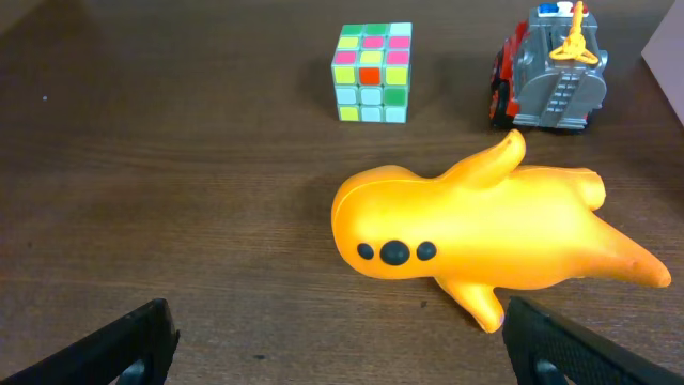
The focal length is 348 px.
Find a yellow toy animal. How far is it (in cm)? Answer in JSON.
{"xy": [481, 229], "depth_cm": 16.3}
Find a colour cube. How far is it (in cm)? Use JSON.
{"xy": [373, 72], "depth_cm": 25.3}
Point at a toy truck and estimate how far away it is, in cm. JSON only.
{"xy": [550, 66], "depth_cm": 20.7}
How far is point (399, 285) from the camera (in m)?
0.211
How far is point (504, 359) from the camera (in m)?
0.181
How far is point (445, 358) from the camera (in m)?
0.184
